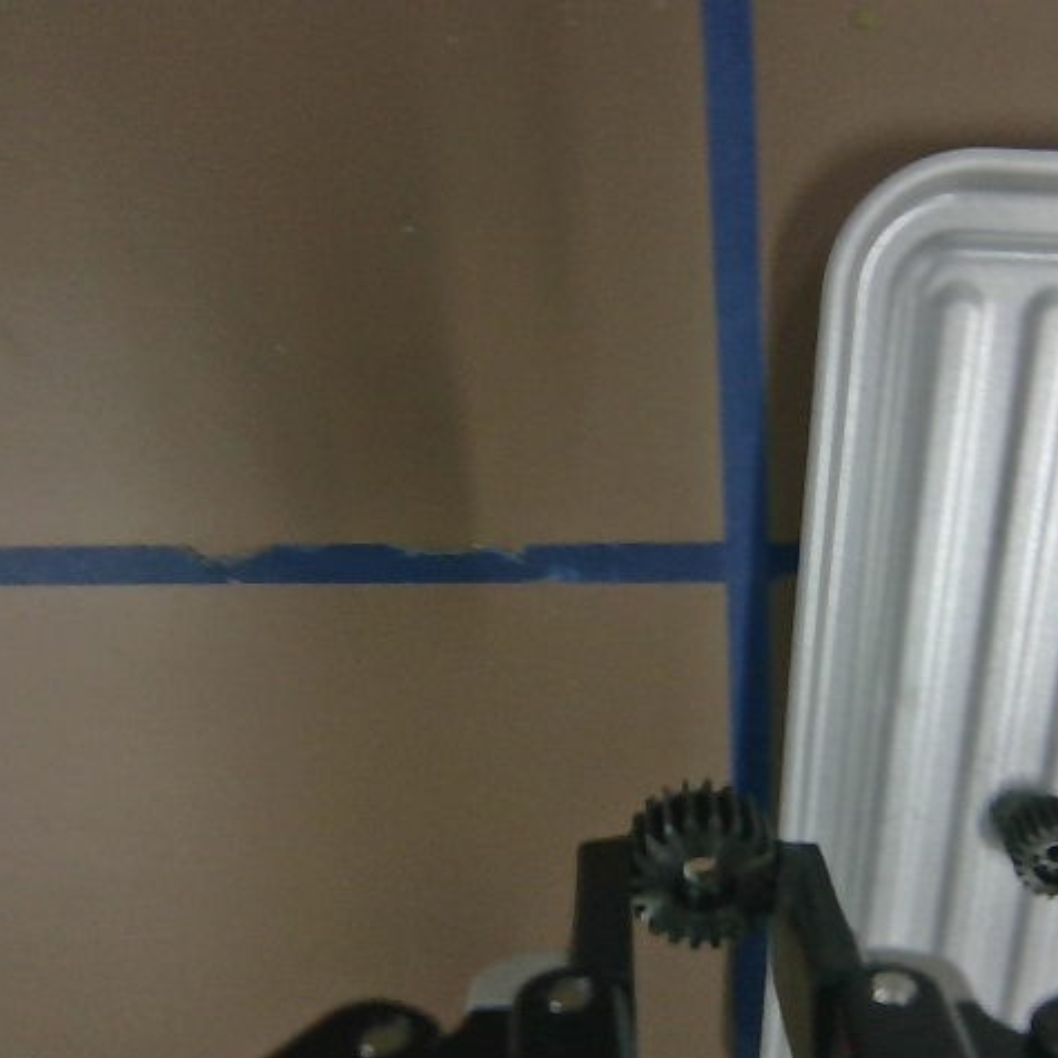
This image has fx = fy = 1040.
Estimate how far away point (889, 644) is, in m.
0.24
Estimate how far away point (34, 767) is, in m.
0.27
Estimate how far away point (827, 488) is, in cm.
22.9
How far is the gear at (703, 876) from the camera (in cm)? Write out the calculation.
Real size: about 2.2 cm
Edge pixels: (703, 782), (703, 941)
Size in the image = 941 - 782 = 159 px
Depth = focal length * real size / size in the image = 1040 * 2.2 / 159 = 14.4 cm
